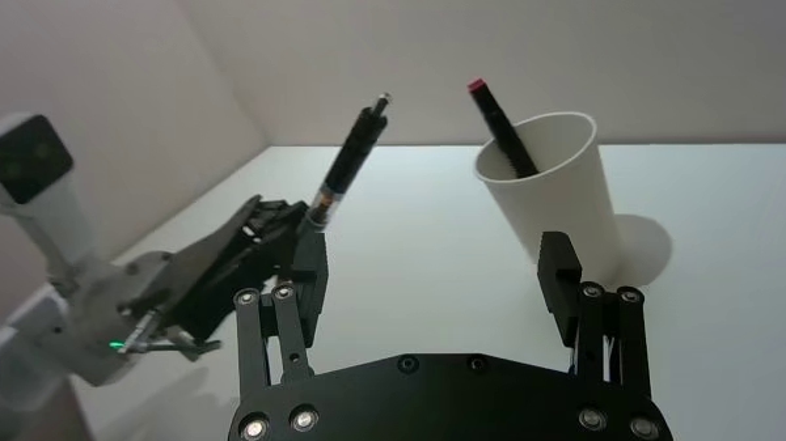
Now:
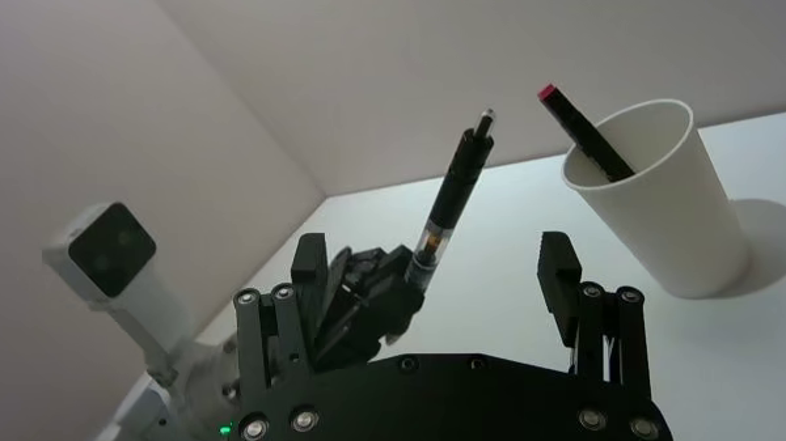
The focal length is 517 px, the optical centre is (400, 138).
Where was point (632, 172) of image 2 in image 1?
[536, 171]
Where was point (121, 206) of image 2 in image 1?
[43, 119]
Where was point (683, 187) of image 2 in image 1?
[572, 193]
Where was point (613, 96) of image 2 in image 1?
[546, 98]
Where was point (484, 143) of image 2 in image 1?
[377, 121]
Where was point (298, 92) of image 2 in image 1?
[254, 37]
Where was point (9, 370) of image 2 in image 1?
out of view
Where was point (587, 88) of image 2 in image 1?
[525, 86]
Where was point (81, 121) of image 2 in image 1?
[23, 25]
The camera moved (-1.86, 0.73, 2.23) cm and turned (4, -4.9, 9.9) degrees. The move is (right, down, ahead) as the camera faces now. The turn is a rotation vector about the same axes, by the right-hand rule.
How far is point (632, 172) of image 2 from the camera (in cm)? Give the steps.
Match in image 1: (536, 171)
Lens distortion: small
Corrected for the turn = (536, 171) rotated by (-4, 4.9, -9.9) degrees = (592, 180)
Shift in x = 592 - 632 = -40 px
Pixels from centre = 592 - 400 = 192 px
Depth = (focal length * move right - pixels from centre * move ahead) / shift = (517 * (-1.86) - 192 * 2.23) / (-40) = (-961.62 - 428.16) / (-40) = -1389.78 / (-40) = 34.7 cm
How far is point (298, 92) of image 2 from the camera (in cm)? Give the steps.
Match in image 1: (254, 37)
Lens distortion: small
Corrected for the turn = (254, 37) rotated by (-4, 4.9, -9.9) degrees = (290, 98)
Shift in x = 290 - 298 = -8 px, too small to triangulate
Depth ~ 88.7 cm
